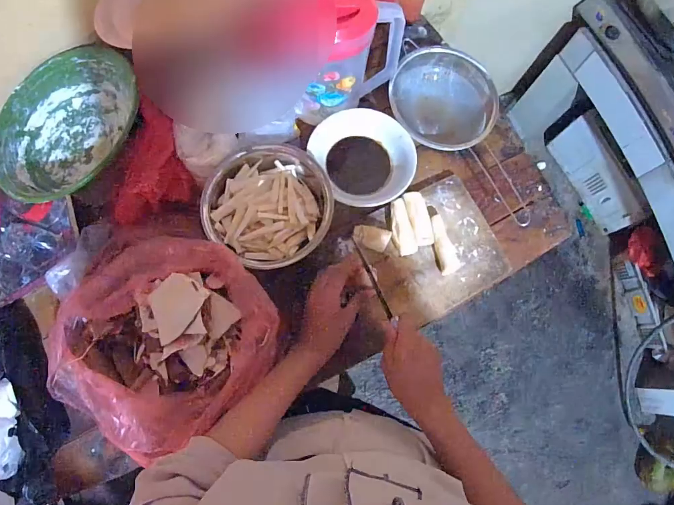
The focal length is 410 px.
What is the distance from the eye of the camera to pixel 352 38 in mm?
458

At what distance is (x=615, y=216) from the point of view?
1.32 meters

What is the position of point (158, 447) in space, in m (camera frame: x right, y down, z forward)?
(-0.234, 0.253, 0.458)

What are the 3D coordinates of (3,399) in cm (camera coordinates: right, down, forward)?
(-48.1, 20.7, 41.9)

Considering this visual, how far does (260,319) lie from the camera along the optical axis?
490mm

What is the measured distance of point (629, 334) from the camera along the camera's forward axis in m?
1.36

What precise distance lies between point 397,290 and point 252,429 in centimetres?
27.2

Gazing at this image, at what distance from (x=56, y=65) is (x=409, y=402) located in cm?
68.5

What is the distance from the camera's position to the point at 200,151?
0.53m

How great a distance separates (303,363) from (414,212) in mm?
265

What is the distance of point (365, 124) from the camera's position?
0.61m

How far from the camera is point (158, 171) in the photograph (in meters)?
0.53

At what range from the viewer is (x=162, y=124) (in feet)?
1.69

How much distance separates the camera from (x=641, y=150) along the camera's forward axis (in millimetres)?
958

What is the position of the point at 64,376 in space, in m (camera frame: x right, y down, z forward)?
(-0.372, 0.166, 0.455)

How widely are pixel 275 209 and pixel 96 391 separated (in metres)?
0.35

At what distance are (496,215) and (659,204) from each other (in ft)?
2.63
